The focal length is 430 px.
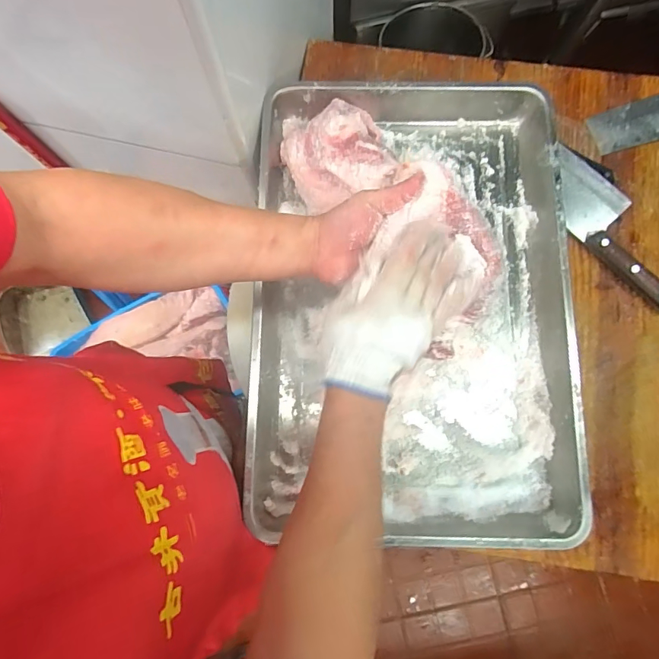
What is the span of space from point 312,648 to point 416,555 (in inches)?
48.84

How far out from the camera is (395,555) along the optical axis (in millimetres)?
1381

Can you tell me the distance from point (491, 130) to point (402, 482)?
20.29 inches

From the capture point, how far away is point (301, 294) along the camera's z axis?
1.891ft

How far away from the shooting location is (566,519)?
1.676ft

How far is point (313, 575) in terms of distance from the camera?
0.31 meters

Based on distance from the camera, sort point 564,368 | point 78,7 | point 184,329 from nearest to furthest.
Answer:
point 78,7, point 564,368, point 184,329

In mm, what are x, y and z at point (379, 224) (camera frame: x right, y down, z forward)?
(48, -101, 417)

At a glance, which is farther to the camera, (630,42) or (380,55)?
(630,42)

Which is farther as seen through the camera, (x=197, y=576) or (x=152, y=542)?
(x=197, y=576)

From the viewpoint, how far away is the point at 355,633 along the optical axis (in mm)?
285

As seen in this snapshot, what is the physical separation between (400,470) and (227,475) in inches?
8.36

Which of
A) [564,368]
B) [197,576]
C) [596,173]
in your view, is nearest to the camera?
[197,576]

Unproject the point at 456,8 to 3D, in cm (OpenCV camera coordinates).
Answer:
(33.0, -83.6, 112.9)

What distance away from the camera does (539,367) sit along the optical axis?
564 millimetres

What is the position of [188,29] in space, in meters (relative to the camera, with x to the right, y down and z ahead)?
(-0.127, -0.271, 0.391)

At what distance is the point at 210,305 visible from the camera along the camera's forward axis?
3.748 ft

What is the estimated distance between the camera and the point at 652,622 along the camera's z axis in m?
1.44

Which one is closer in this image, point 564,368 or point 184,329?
point 564,368

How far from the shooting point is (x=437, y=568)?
1348 mm

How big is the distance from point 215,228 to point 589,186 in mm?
620

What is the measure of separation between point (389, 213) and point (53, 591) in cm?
36.8

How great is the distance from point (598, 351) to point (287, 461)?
1.644ft
